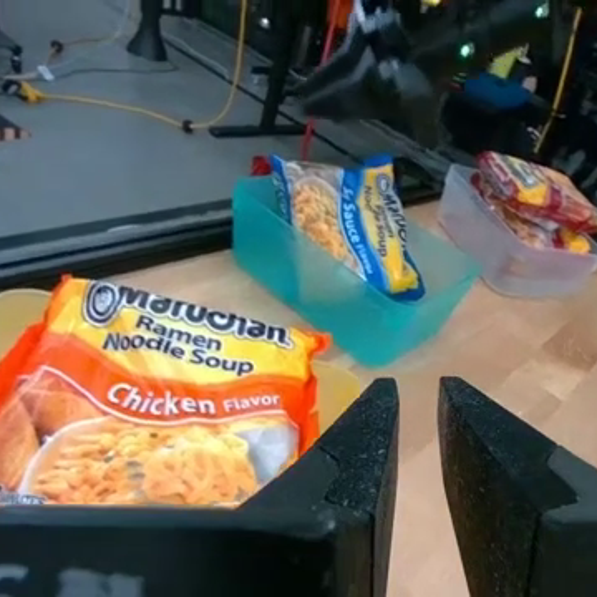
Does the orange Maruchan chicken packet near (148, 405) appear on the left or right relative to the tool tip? left
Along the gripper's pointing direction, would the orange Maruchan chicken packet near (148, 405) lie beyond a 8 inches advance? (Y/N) N
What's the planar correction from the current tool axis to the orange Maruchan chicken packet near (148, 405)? 3.8 inches to the left and 2.2 inches down
